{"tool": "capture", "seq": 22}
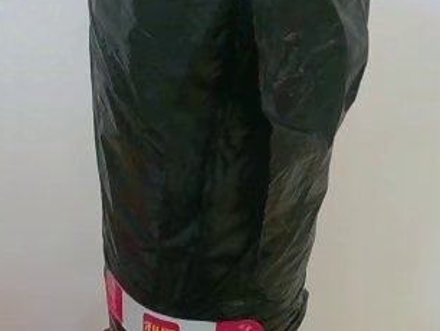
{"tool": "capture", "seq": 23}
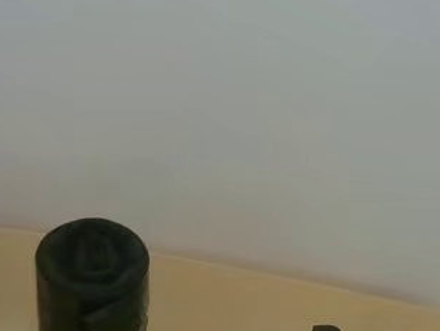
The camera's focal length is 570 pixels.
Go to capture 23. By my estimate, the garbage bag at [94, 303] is 178 millimetres from the camera.
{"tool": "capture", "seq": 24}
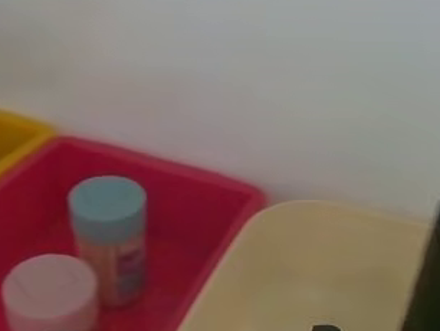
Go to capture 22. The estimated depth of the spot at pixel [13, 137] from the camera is 248 millimetres.
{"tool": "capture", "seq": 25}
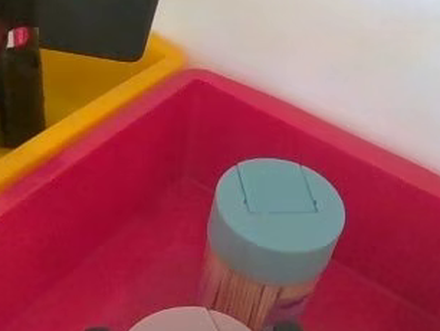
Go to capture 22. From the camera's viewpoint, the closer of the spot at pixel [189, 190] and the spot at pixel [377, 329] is the spot at pixel [189, 190].
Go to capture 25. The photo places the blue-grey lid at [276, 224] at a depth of 202 millimetres.
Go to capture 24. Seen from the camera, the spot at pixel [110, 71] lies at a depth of 419 millimetres.
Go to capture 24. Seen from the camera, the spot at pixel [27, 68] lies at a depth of 449 millimetres.
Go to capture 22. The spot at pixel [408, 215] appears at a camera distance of 210 millimetres.
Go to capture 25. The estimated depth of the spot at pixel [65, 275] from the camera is 262 millimetres.
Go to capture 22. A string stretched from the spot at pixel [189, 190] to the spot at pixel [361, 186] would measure 135 millimetres.
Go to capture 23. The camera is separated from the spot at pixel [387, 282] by 344 millimetres.
